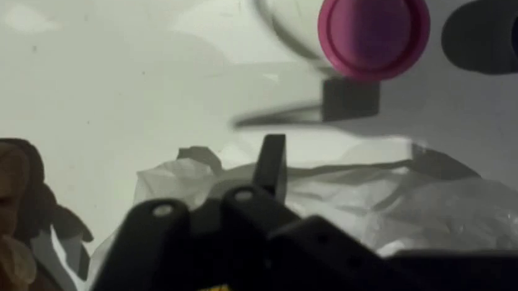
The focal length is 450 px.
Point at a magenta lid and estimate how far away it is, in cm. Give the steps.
Location: (373, 24)
Opposite edges: (318, 25), (429, 25)
Size in pixels = 429 - 318 = 111 px
Real size ≈ 5.0 cm
Depth = focal length × real size / size in pixels = 450 × 5.0 / 111 = 20.3 cm
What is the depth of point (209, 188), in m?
0.264
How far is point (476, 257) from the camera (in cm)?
9.6
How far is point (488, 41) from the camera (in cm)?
25.9
